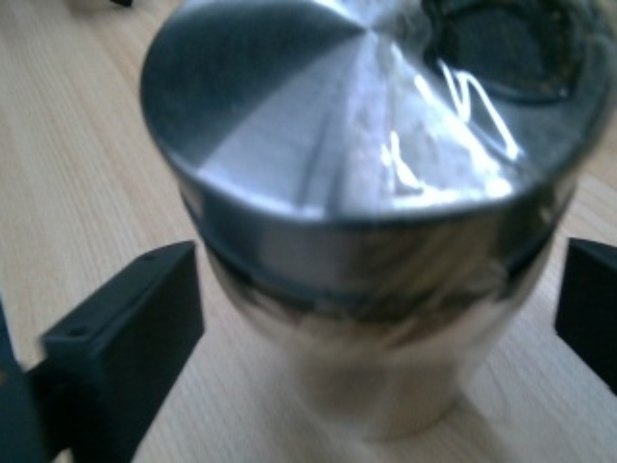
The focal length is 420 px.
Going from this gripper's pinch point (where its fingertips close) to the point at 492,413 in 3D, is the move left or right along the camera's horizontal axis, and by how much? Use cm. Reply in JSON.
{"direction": "right", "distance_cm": 4.2}

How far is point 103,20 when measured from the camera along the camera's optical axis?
303 mm

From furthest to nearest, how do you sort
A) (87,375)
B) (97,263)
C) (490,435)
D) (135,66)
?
1. (135,66)
2. (97,263)
3. (490,435)
4. (87,375)

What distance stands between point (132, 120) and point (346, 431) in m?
0.195

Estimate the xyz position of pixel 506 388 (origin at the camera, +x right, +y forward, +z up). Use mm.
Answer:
(66, 135, -53)

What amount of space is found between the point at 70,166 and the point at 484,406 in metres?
0.219

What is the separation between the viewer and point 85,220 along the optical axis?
20.0cm

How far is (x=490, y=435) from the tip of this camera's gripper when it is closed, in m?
0.072

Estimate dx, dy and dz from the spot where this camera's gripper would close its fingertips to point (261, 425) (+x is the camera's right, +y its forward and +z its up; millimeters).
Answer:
(-33, 29, -58)

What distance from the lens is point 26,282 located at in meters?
0.184

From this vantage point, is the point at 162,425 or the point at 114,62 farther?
the point at 114,62

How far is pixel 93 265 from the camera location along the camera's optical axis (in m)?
0.185

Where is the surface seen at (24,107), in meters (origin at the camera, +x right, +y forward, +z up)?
(-0.165, 0.256, 0.072)

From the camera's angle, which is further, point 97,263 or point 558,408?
point 97,263

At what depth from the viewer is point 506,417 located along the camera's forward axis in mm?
130

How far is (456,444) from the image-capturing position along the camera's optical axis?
0.127 m

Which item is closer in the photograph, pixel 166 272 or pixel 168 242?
pixel 166 272

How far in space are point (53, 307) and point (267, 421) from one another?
10.0cm

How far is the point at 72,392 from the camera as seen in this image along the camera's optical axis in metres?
0.064

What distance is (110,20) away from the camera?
0.302m

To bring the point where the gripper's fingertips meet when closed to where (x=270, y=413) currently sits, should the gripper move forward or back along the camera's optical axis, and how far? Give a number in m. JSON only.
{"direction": "forward", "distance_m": 0.030}

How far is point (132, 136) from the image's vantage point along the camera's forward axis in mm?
231

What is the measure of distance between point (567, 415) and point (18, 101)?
31.7 centimetres

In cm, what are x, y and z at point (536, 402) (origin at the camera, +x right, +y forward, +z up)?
(7.5, 13.1, -5.6)

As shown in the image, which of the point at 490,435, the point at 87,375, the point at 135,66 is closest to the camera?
the point at 87,375

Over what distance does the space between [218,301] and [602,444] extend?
0.455ft

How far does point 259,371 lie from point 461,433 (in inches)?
2.78
